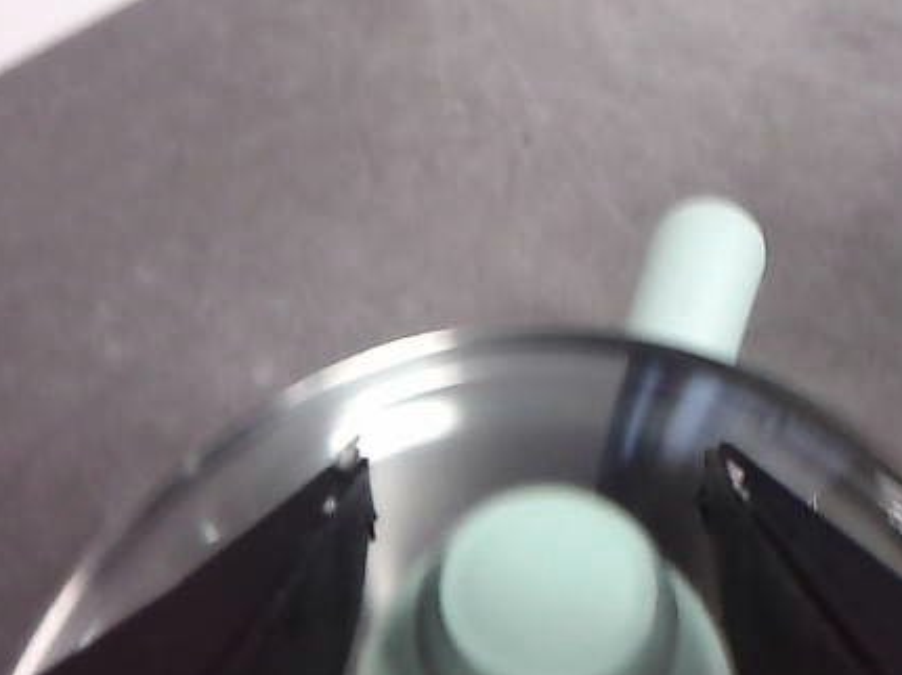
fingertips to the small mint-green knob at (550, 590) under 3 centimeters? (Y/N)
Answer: Y
